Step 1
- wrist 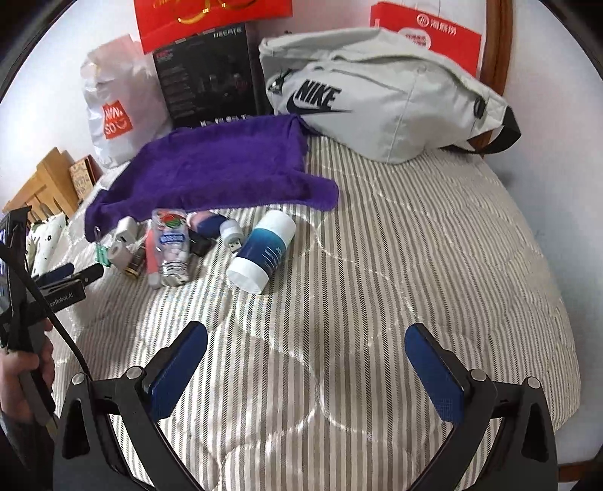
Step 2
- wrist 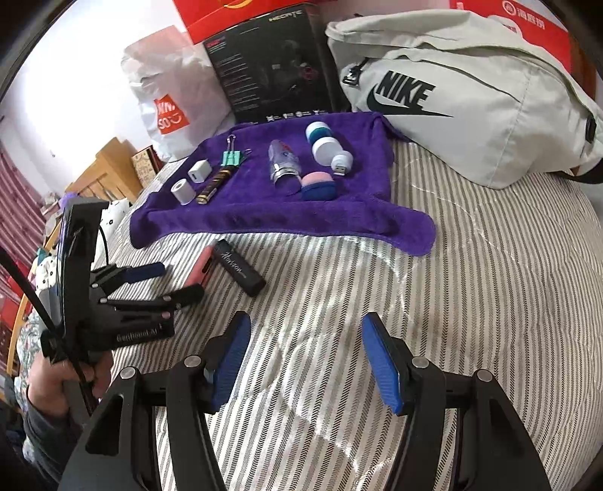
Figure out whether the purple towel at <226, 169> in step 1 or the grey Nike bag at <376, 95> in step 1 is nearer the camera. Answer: grey Nike bag
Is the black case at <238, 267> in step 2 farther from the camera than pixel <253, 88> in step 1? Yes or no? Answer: No
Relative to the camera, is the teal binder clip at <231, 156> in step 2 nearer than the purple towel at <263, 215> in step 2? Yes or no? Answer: No
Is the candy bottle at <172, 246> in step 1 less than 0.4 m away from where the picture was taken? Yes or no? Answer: Yes
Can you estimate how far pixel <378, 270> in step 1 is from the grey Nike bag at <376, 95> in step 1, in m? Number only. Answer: 0.227
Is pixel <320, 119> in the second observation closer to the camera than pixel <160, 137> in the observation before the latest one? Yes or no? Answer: Yes
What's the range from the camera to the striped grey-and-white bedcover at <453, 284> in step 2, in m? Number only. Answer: 0.160
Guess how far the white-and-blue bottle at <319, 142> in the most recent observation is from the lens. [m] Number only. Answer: 0.253
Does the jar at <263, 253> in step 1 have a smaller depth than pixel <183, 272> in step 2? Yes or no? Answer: Yes
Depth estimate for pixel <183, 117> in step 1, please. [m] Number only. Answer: 0.402
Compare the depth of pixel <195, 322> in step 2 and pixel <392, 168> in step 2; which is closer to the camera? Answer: pixel <195, 322> in step 2
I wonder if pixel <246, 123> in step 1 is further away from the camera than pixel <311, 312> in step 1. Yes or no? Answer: Yes
